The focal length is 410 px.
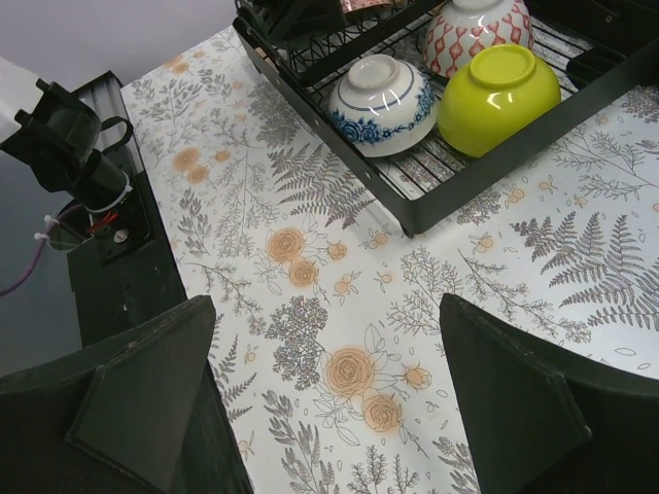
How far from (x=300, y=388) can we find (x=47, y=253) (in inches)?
15.46

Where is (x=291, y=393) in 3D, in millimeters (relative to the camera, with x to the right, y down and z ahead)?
(-31, 117, 334)

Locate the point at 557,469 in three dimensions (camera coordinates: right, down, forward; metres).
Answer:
(0.041, 0.040, 0.072)

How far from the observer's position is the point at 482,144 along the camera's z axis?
35.8 centimetres

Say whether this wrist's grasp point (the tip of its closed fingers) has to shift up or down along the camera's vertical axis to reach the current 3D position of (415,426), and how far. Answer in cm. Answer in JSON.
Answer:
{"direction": "down", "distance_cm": 11.0}

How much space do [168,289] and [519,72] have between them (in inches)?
15.36

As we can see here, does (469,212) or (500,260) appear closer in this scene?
(500,260)

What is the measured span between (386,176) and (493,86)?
130 millimetres

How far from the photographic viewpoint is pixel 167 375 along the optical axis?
0.348ft

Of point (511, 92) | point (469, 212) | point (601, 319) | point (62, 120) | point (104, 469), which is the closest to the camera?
point (104, 469)

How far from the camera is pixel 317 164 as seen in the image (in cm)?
45.8

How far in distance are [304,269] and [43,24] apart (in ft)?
1.925

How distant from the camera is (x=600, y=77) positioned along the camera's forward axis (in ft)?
1.076

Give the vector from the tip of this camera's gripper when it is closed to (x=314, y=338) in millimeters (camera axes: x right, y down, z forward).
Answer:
(-12, 56, 204)

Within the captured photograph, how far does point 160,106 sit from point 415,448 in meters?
0.575

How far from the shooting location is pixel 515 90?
33.3 centimetres

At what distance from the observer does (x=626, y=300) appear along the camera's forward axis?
301mm

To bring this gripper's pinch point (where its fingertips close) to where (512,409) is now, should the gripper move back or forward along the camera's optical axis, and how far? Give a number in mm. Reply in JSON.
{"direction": "back", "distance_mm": 59}

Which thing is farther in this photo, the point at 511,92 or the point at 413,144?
the point at 413,144

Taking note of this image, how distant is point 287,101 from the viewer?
506 mm

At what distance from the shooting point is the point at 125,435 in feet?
0.280

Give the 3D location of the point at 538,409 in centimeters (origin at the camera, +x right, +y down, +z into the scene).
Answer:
(4.1, 3.1, 7.9)

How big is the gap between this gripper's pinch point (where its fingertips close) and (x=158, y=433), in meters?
0.069

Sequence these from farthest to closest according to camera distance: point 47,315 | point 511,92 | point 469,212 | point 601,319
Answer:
point 47,315, point 469,212, point 511,92, point 601,319

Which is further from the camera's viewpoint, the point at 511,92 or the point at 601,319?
the point at 511,92

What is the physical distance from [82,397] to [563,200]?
1.267 ft

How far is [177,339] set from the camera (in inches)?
4.45
